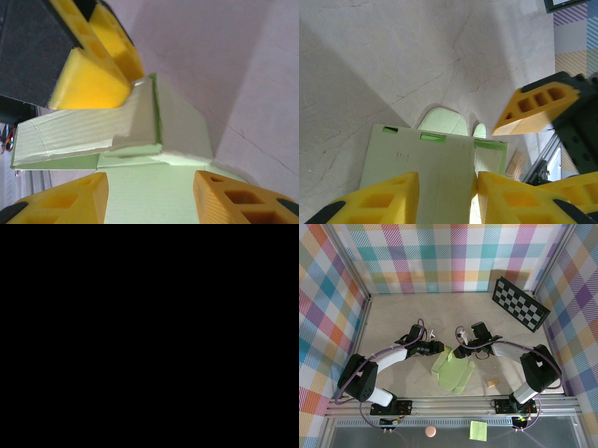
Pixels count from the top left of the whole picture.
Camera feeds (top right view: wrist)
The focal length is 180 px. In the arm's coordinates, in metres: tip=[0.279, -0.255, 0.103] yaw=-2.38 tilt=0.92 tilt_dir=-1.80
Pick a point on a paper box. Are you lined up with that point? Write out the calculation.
Paper box: pixel (439, 163)
Going straight down, the gripper lands at: (447, 182)
Error right in the picture: about 0.001 m
Error up in the picture: about 0.007 m
Picture right, in the arm's axes = (cos(yaw), sin(yaw)) = (cos(-2.38), sin(-2.38)) = (-0.724, -0.690)
Picture up, in the arm's axes = (-sin(yaw), cos(yaw)) = (0.690, -0.724)
Move = error right * picture right + error up * picture up = 0.001 * (-0.724, -0.690) + 0.007 * (0.690, -0.724) = (0.004, -0.006) m
New position = tip + move = (0.279, -0.255) + (0.004, -0.006) = (0.283, -0.261) m
Distance to move = sqrt(0.004^2 + (-0.006)^2) = 0.007 m
Lined up (within 0.02 m)? 0.007 < 0.02, so yes
